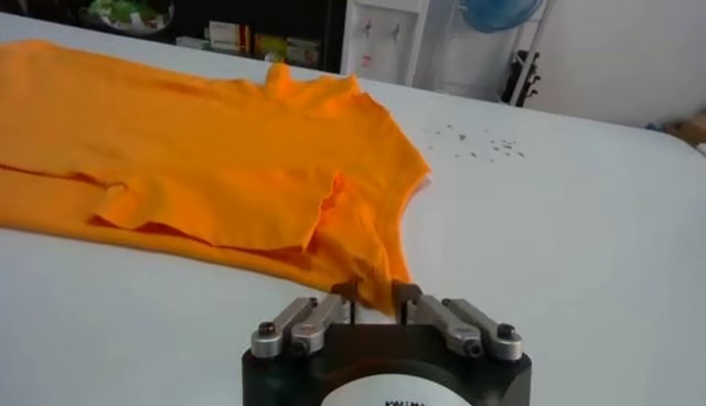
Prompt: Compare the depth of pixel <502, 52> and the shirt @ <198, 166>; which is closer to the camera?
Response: The nearer one is the shirt @ <198, 166>.

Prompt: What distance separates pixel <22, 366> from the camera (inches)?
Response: Depth: 6.9 inches.

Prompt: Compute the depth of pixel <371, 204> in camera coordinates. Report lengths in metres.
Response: Roughly 0.309 metres from the viewpoint.

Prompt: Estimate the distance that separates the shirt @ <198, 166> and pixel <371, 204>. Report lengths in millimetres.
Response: Roughly 159 millimetres.

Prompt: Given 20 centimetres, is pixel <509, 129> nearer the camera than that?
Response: No.

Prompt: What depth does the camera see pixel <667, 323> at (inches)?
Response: The depth is 9.8 inches.

